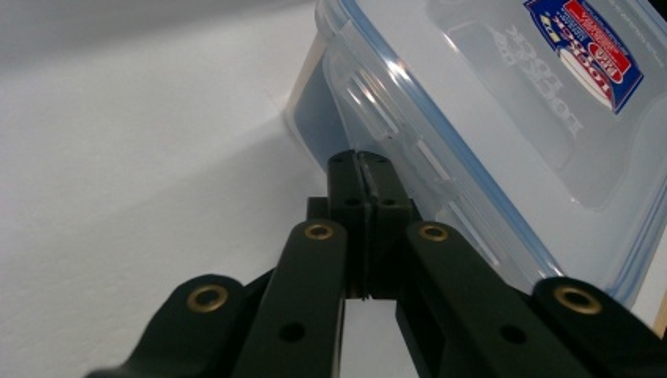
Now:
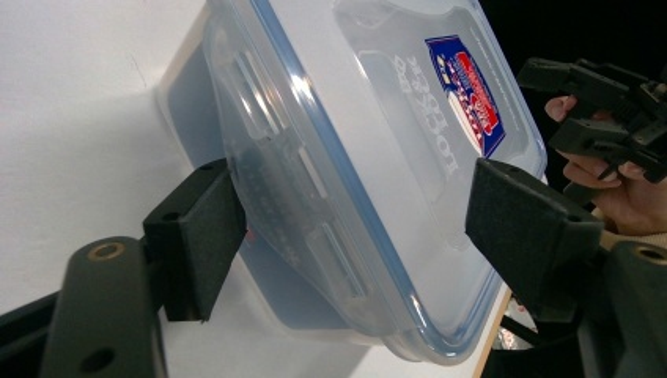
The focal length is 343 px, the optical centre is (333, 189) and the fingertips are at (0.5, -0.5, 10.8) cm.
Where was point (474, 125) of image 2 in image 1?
[597, 77]
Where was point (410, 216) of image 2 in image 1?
[535, 185]
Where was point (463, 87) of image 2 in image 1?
[577, 39]
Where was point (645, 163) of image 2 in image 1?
out of view
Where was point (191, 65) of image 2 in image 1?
[310, 85]
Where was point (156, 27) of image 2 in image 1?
[277, 61]
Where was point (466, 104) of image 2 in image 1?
[584, 57]
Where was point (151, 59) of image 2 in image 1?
[279, 87]
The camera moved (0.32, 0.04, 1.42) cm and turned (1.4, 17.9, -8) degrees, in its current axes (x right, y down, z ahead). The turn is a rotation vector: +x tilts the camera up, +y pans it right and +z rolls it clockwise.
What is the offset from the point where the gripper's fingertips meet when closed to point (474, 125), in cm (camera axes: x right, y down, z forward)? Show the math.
Match in image 1: (597, 77)
Lens distortion: small
Without the rotation = (597, 77) rotated by (-1.4, -17.9, 8) degrees = (465, 128)
Shift in x = 465 − 474 = -9 px, too small to triangulate
Depth ≈ 13.9 cm
Right of the camera = (x − centre x) × depth ÷ focal length = (474 − 333) × 13.9 ÷ 343 = 5.7 cm
Down from the camera = (y − centre y) × depth ÷ focal length = (125 − 189) × 13.9 ÷ 343 = -2.6 cm
From the fingertips = (right, down, depth) − fingertips = (5.7, -2.6, 13.9) − (0.5, -0.5, 10.8) = (5.2, -2.1, 3.1) cm
Between the fingers? no
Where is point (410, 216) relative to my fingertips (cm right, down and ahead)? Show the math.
Match in image 1: (535, 185)
Lens distortion: small
Without the rotation = (535, 185) rotated by (-1.4, -17.9, 8) degrees = (408, 211)
Shift in y = 211 − 216 = -5 px, too small to triangulate
Depth ≈ 10.7 cm
Right of the camera = (x − centre x) × depth ÷ focal length = (410 − 333) × 10.7 ÷ 343 = 2.4 cm
Down from the camera = (y − centre y) × depth ÷ focal length = (216 − 189) × 10.7 ÷ 343 = 0.8 cm
From the fingertips = (right, down, depth) − fingertips = (2.4, 0.8, 10.7) − (0.5, -0.5, 10.8) = (1.9, 1.3, -0.1) cm
Between the fingers? maybe
